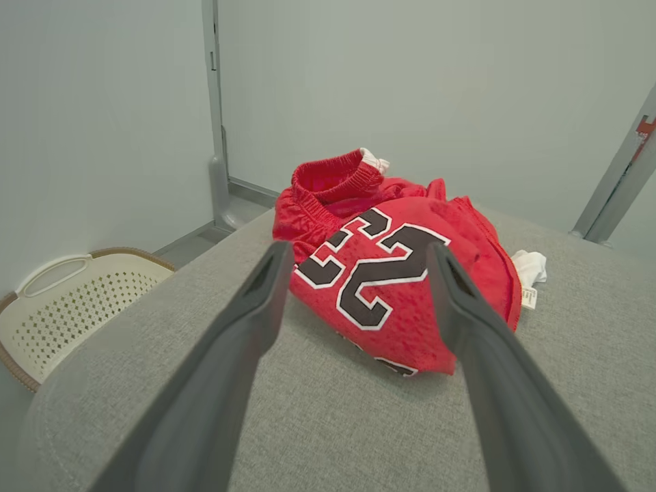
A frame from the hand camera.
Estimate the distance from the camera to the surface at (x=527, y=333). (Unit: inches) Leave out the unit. 10.4
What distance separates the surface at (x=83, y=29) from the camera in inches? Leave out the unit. 18.3
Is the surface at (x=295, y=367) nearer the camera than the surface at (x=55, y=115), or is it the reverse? surface at (x=295, y=367)
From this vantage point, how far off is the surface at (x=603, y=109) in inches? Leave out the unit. 22.8
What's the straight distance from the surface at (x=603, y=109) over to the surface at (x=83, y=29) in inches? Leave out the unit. 34.6
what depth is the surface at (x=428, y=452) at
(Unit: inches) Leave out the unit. 7.8
